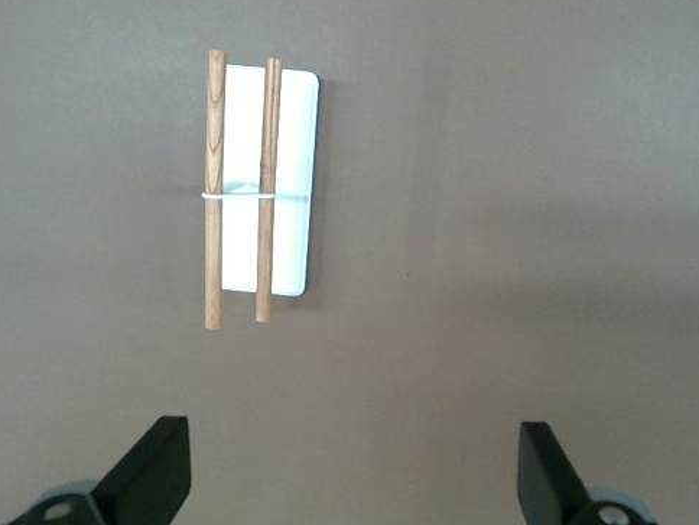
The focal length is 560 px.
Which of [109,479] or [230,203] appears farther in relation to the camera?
[230,203]

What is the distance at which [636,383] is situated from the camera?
2.036ft

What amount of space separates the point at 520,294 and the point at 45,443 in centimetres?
58.7

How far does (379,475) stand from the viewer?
673 millimetres

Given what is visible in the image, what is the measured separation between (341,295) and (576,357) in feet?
0.904

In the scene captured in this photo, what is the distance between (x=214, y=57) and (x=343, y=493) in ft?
1.666

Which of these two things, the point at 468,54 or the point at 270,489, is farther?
the point at 270,489

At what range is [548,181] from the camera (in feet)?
1.913

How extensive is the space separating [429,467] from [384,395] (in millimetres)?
105

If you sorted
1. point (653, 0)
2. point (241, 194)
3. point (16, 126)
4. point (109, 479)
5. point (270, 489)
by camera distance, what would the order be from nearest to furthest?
point (109, 479) → point (241, 194) → point (653, 0) → point (16, 126) → point (270, 489)

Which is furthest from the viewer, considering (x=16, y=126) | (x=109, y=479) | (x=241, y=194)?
(x=16, y=126)

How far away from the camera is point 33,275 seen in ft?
2.152

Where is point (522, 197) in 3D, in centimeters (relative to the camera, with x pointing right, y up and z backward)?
(18.6, 7.0, -58.9)

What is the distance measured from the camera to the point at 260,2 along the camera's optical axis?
572 mm

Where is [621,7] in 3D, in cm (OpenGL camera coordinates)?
(27.8, 25.9, -54.0)

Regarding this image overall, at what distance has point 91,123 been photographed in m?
0.614

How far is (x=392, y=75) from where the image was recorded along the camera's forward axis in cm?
57.5

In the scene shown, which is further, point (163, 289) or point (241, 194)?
point (163, 289)

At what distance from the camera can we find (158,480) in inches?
5.41

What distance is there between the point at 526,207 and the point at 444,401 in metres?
0.240

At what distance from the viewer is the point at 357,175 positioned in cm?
60.0

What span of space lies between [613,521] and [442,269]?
0.516 metres

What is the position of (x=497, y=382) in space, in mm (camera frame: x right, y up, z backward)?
(170, -137, -635)
